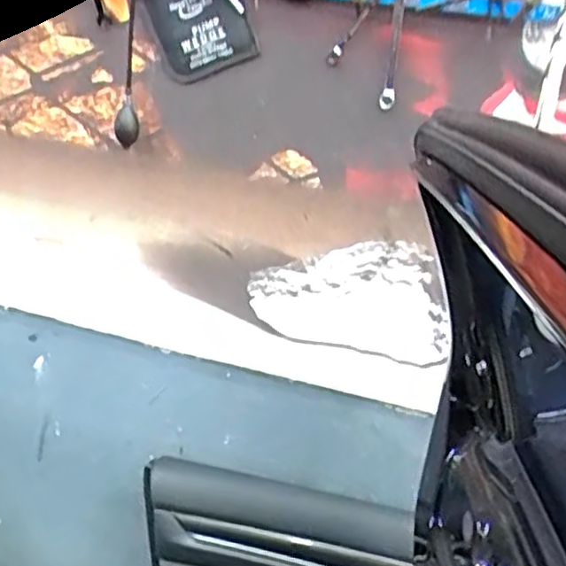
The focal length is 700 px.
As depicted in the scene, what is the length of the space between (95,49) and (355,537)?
0.943m

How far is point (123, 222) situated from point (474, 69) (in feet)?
2.078

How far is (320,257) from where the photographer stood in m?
1.155

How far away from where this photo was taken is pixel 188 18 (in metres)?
1.080

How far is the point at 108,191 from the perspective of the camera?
122.8 cm

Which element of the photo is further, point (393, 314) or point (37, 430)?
point (37, 430)

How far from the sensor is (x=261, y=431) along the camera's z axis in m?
1.277

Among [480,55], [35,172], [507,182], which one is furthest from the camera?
[35,172]

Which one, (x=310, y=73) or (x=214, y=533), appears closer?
(x=310, y=73)

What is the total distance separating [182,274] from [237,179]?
0.636 feet

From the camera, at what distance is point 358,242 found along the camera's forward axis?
1.121 m

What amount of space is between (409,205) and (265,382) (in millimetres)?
433

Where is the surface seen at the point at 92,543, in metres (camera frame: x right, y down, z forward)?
(-0.386, 0.528, 1.429)

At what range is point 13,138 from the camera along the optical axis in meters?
1.249

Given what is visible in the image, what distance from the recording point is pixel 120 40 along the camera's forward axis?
1128mm

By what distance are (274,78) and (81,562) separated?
3.481 feet

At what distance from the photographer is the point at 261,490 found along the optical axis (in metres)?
1.275

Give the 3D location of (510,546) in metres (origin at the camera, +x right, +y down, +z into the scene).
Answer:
(0.173, 0.200, 0.538)

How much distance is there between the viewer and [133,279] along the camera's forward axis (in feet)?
4.069

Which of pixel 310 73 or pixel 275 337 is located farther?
pixel 275 337

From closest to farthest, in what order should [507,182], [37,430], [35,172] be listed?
[507,182], [35,172], [37,430]

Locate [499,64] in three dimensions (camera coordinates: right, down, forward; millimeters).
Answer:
(307, -311, 994)

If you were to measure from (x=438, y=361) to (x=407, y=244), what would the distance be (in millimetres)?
208
